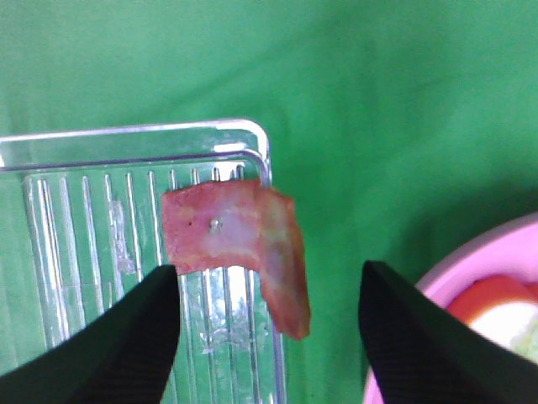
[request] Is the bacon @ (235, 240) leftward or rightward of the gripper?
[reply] left
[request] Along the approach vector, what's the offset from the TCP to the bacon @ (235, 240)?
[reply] 79 mm
